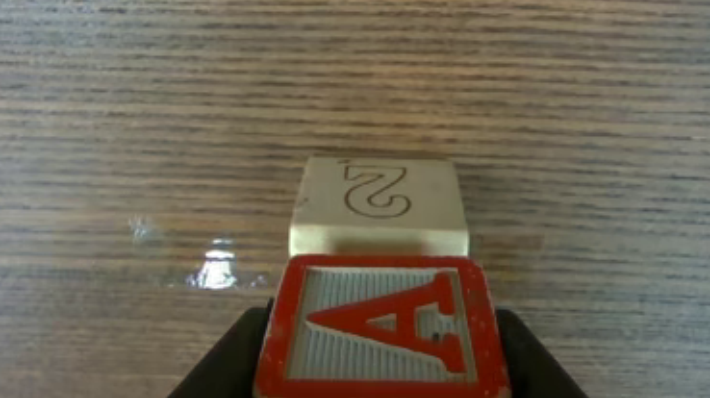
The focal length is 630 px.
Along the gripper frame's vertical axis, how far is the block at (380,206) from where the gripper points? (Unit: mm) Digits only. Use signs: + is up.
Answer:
+10
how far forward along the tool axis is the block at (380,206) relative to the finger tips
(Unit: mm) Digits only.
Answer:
22
